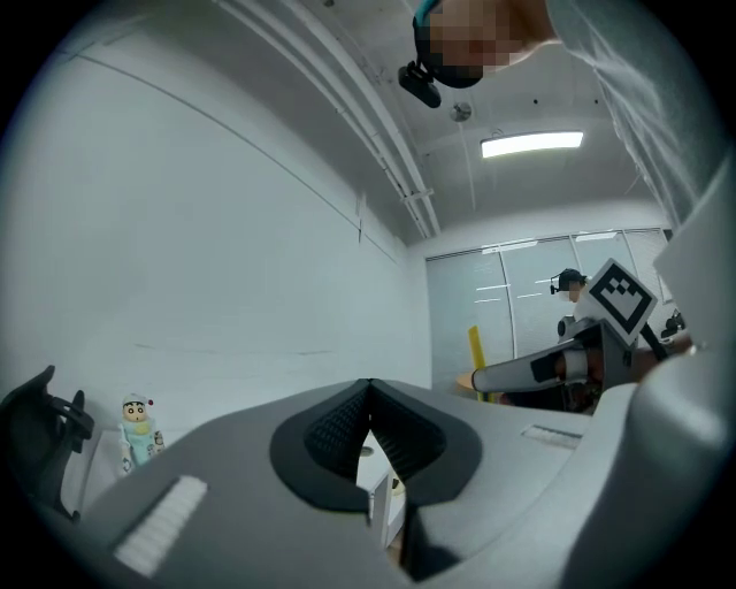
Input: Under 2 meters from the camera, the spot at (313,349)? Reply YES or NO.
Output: YES
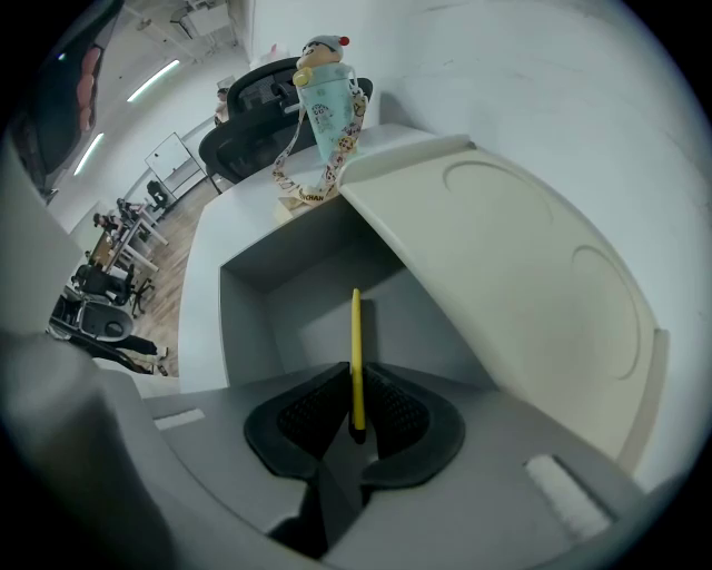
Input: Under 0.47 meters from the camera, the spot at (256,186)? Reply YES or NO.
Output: YES
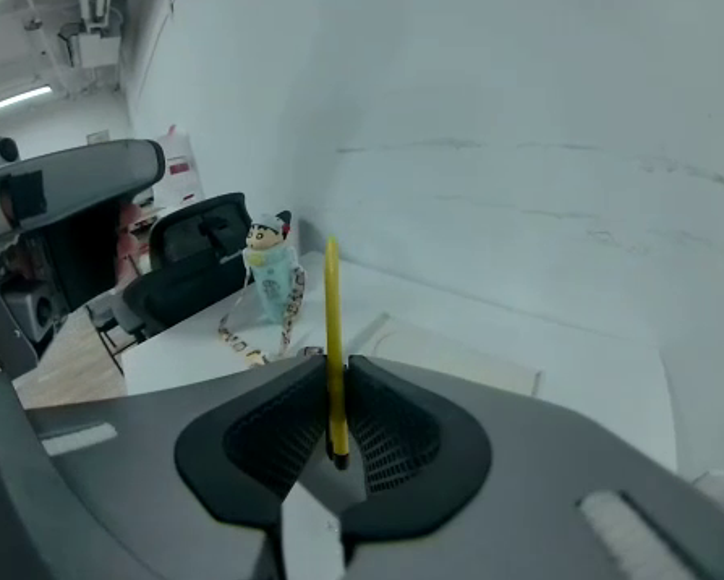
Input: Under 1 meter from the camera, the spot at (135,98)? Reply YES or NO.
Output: NO
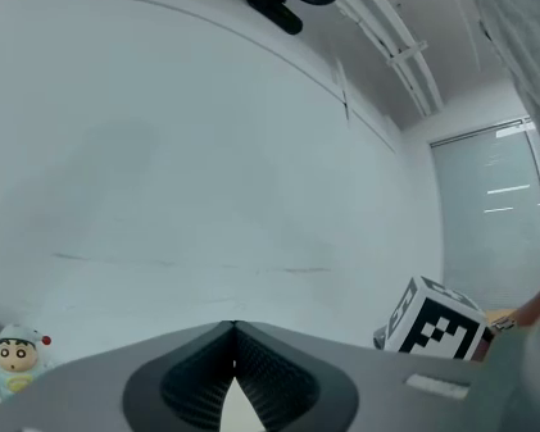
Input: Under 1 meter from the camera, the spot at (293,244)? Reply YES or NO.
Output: YES
